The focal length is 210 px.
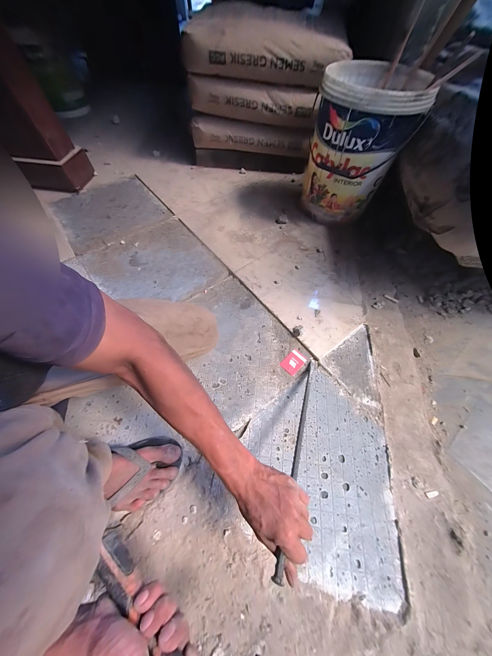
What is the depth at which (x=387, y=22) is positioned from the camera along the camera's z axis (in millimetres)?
712

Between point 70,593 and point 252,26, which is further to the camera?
point 252,26

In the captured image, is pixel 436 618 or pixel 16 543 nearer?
pixel 16 543

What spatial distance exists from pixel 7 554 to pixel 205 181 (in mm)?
1191

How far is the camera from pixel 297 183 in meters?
0.97

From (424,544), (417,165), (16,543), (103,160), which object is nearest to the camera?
(16,543)

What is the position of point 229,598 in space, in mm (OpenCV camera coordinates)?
(-28, 466, 363)

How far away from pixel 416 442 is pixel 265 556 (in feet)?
1.34

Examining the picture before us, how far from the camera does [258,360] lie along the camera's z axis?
574mm

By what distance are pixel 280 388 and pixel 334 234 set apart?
61.6 cm

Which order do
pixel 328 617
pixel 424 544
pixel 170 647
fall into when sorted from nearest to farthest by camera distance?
1. pixel 170 647
2. pixel 328 617
3. pixel 424 544

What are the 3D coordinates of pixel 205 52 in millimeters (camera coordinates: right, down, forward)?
(-135, -925, 708)

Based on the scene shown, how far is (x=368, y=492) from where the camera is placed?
0.44m

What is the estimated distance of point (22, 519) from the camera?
0.10 m

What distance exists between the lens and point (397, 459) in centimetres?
47.7

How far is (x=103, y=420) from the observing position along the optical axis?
1.612ft

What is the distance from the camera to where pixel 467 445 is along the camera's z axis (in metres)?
0.52

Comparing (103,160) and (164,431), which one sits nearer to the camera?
(164,431)

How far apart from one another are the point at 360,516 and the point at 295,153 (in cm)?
125.0

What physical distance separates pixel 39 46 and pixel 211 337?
5.841 ft

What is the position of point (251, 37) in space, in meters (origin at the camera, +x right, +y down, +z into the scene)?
(0.020, -0.951, 0.689)

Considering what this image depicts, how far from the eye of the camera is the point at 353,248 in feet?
2.52

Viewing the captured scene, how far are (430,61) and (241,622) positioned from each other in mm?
1388
